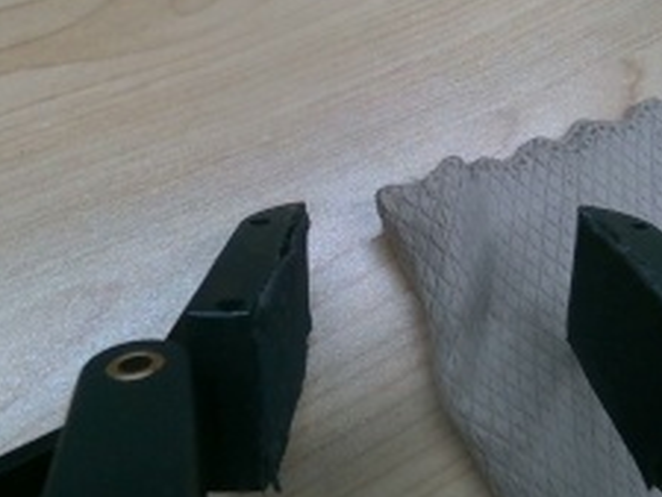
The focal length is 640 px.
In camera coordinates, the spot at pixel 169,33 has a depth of 13.4 centimetres.
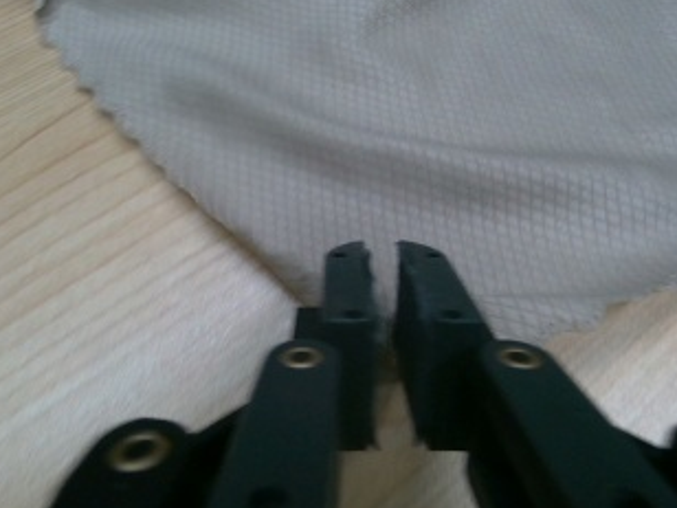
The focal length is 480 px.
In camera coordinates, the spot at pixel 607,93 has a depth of 14.8 centimetres.
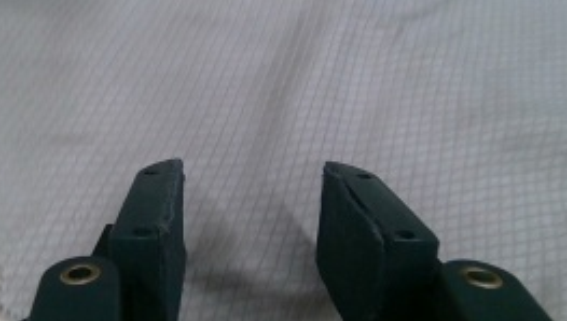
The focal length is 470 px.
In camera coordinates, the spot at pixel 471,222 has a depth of 12.5 centimetres.
